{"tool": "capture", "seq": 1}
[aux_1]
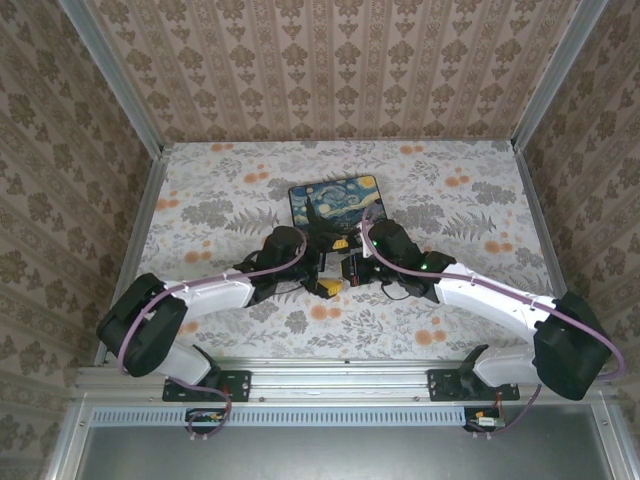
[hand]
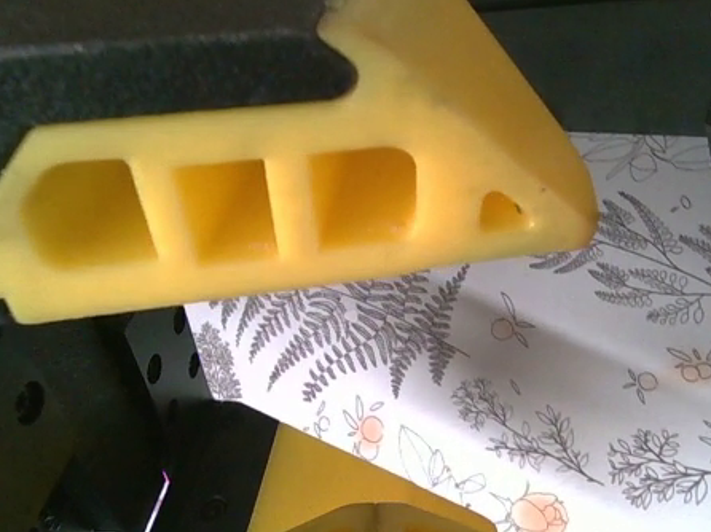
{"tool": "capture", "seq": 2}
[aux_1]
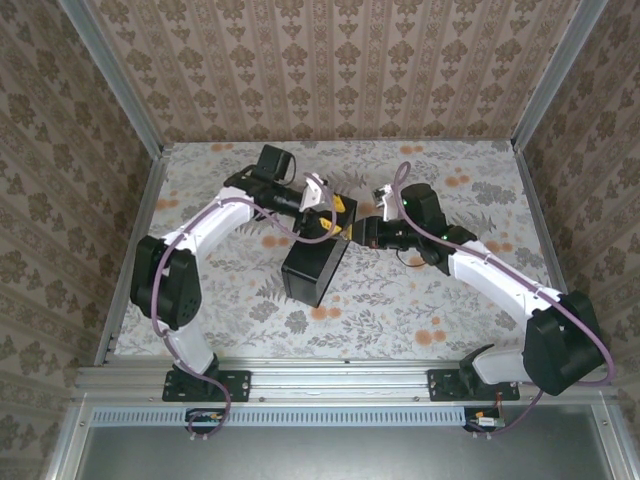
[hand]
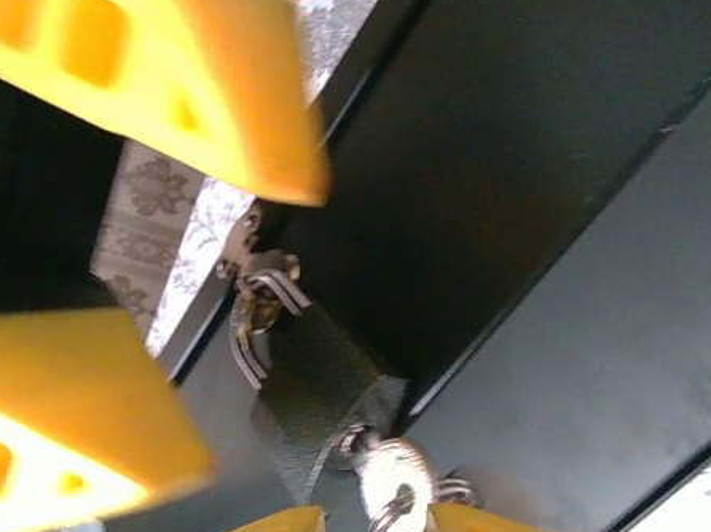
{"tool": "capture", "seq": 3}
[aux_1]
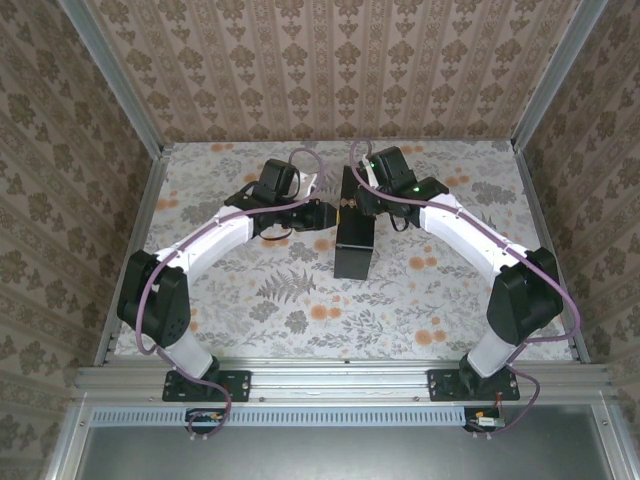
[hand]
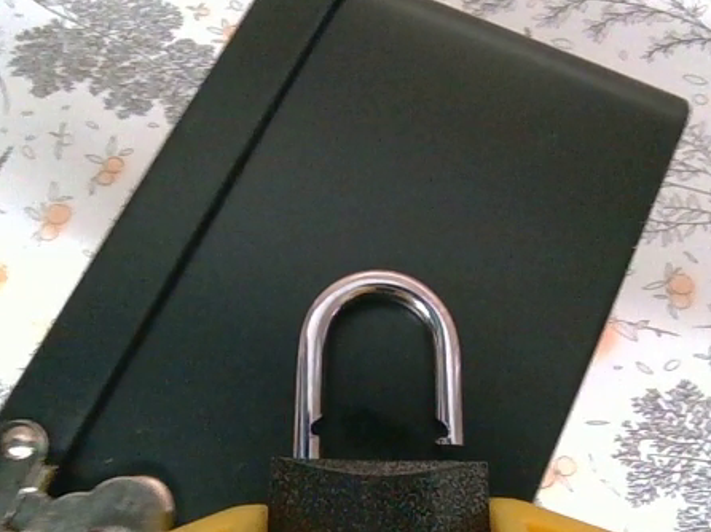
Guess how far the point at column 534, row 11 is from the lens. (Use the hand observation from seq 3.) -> Estimated at 32.9 cm.
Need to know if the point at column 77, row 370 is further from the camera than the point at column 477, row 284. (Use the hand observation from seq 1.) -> No
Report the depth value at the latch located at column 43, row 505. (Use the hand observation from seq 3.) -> Depth: 9.5 cm.
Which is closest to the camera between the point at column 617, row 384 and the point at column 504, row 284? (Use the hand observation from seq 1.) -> Should be the point at column 617, row 384.
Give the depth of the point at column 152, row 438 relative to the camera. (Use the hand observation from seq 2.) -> 10.1 cm, roughly.
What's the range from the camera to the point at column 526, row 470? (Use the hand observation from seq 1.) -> About 20.9 cm from the camera.
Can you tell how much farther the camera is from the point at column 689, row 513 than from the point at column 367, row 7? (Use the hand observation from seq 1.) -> Something like 12.8 cm.
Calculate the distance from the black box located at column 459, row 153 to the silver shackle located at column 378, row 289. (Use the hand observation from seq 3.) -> Roughly 2.9 cm in a straight line.
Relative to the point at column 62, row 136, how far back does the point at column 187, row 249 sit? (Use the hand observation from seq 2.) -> The point at column 187, row 249 sits 51.4 cm further back.
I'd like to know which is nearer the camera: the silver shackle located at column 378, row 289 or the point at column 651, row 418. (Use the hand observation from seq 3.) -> The silver shackle located at column 378, row 289 is the nearer one.
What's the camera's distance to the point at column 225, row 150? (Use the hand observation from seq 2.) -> Its depth is about 7.7 cm.
